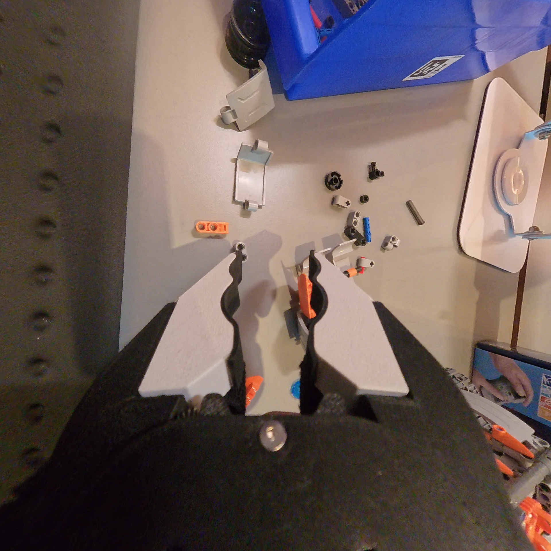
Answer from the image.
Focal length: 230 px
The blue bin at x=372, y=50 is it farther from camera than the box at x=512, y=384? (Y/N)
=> N
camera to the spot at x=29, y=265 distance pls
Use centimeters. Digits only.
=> 11.6
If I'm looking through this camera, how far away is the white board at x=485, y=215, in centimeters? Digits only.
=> 30.0
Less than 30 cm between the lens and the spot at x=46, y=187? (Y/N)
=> Y
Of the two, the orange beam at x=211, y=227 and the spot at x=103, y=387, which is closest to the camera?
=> spot at x=103, y=387
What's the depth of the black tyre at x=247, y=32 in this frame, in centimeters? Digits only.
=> 15.3
